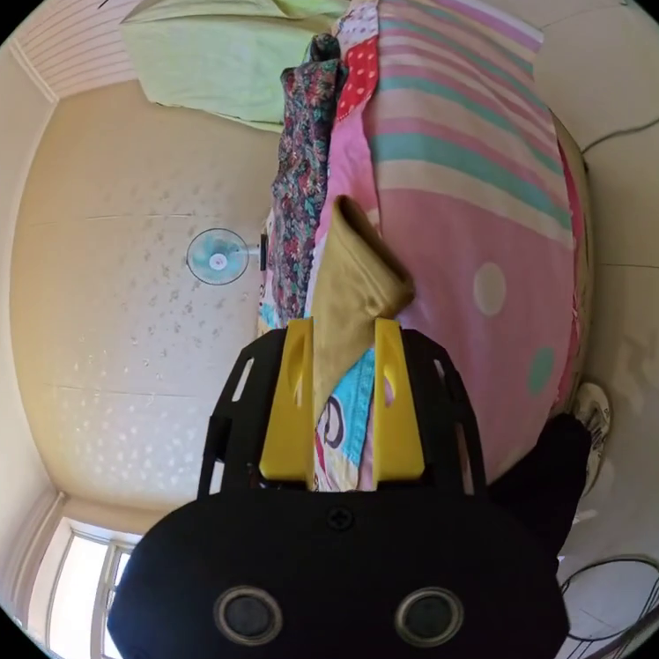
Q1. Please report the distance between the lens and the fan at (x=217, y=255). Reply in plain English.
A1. Looking through the camera, the fan at (x=217, y=255) is about 1.4 m away.

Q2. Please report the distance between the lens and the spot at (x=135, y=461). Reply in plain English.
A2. Looking through the camera, the spot at (x=135, y=461) is about 1.7 m away.

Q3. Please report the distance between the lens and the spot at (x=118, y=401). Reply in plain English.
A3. Looking through the camera, the spot at (x=118, y=401) is about 1.6 m away.

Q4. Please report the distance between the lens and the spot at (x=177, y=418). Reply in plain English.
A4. Looking through the camera, the spot at (x=177, y=418) is about 1.8 m away.

